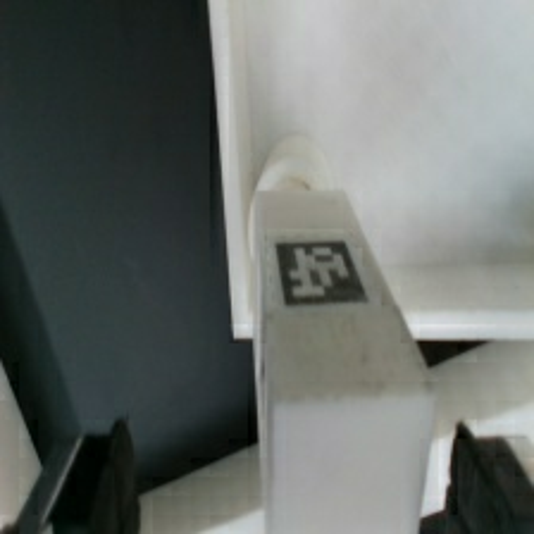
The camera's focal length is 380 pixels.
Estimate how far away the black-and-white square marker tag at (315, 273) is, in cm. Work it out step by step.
Real span ≈ 2.0 cm
Opposite edges: (280, 275), (354, 271)
Apparent span = √((354 − 280)² + (275 − 271)²) = 74 px
Depth = focal length × real span ÷ apparent span = 380 × 2.0 ÷ 74 = 10.3 cm
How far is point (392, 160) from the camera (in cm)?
16.1
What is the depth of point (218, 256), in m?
0.186
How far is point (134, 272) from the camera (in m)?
0.194
